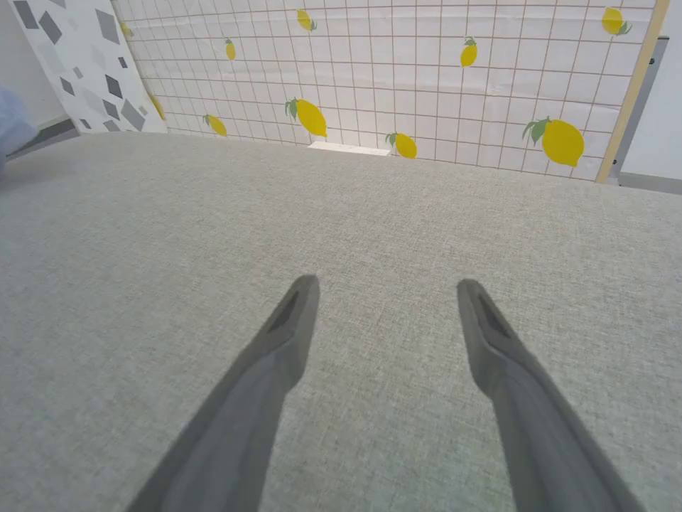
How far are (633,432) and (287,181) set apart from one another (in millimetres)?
252

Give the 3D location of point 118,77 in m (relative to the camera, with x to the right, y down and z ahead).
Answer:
(-0.688, -0.555, 1.125)

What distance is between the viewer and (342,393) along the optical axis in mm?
133

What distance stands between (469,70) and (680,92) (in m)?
0.45

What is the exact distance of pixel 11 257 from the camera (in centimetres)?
24.0

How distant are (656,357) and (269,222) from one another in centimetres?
21.1

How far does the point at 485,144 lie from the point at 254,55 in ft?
1.93

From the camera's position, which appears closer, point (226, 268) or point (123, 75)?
point (226, 268)

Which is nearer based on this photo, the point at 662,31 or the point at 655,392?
the point at 655,392

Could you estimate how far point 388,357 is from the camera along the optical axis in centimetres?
14.1

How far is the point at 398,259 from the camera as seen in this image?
18.8 cm

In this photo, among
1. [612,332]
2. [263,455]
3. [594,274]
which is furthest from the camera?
[594,274]

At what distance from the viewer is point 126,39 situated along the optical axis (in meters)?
1.02

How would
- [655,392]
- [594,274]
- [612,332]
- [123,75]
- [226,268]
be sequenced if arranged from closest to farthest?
[655,392] → [612,332] → [594,274] → [226,268] → [123,75]

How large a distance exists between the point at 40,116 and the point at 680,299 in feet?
6.89

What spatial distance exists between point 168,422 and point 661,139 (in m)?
1.00

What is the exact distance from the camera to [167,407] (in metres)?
0.14

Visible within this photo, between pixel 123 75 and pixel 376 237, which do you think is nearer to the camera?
pixel 376 237

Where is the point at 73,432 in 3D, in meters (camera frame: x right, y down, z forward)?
(-0.100, 0.066, 0.137)

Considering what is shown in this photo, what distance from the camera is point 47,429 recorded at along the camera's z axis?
140 mm

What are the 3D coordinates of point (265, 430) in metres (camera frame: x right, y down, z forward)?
(-0.015, 0.036, 0.074)

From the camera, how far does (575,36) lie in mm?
537

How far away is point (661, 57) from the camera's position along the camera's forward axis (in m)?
0.60
